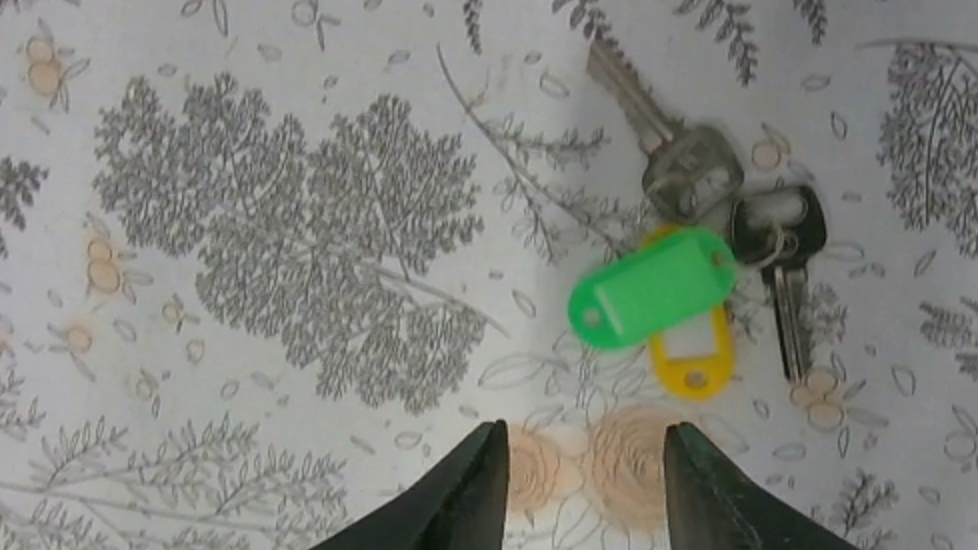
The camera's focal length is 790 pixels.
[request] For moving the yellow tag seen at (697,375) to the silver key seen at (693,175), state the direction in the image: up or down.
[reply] up
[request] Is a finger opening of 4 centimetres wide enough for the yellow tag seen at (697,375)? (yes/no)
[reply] Yes.
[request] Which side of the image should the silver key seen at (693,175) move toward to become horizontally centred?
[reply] left
